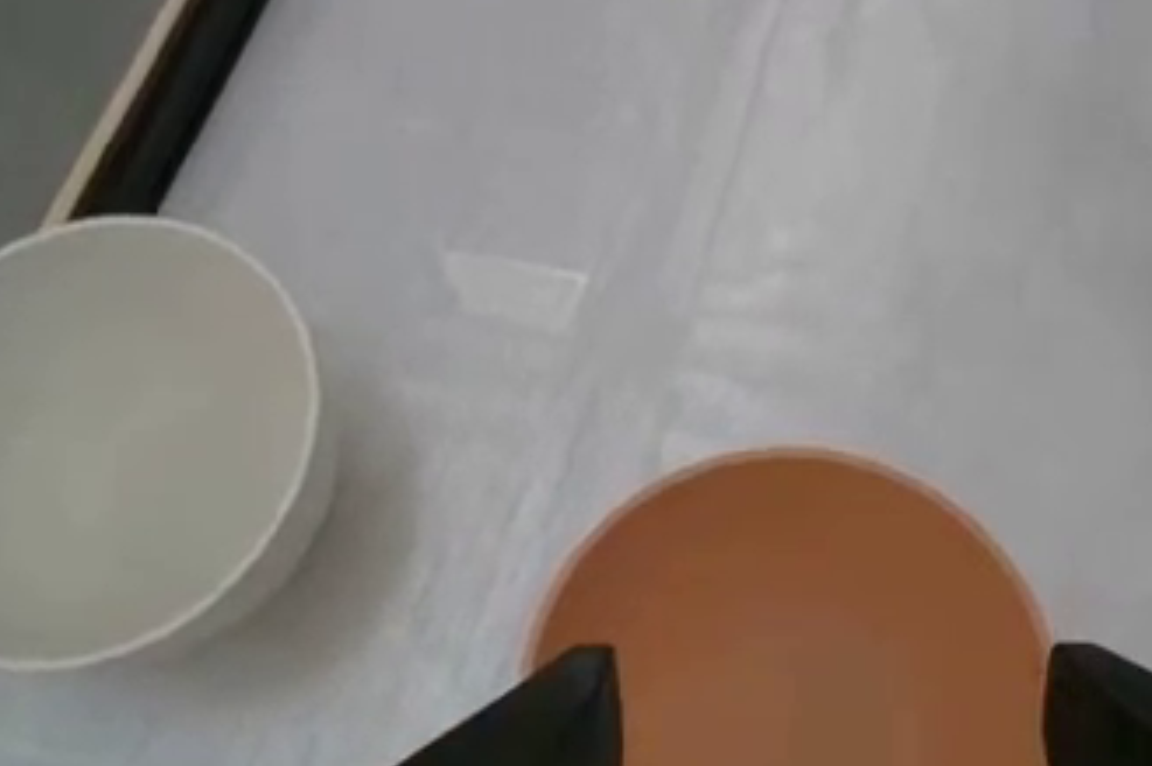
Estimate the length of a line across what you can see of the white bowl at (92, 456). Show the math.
Real size: about 14.1 cm
Edge pixels: (40, 236), (121, 655)
Size in the image = sqrt((121 - 40)^2 + (655 - 236)^2) = 427 px
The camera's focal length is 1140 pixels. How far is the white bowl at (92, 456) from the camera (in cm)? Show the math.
Distance from the camera = focal length * real size / size in the image = 1140 * 14.1 / 427 = 37.6 cm
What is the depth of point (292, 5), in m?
0.494
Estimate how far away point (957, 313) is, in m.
0.433
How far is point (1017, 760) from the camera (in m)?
0.332
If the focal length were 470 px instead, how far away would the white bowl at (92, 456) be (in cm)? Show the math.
Distance from the camera = focal length * real size / size in the image = 470 * 14.1 / 427 = 15.5 cm
